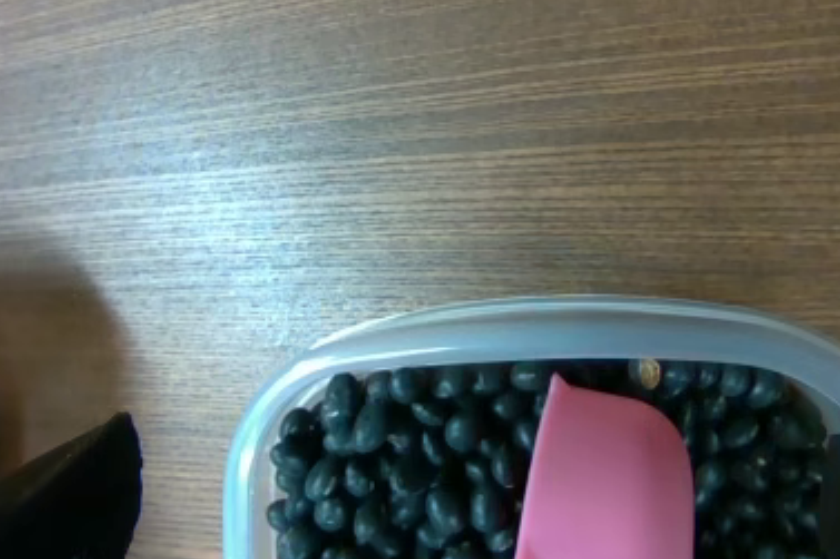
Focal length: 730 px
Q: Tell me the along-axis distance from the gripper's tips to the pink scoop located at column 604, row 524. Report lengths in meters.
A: 0.030 m
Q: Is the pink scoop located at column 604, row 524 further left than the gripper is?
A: Nope
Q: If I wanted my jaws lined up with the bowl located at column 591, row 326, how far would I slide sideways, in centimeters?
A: Right: 2.1 cm
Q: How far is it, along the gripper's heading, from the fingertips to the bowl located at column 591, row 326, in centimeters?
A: 5.7 cm
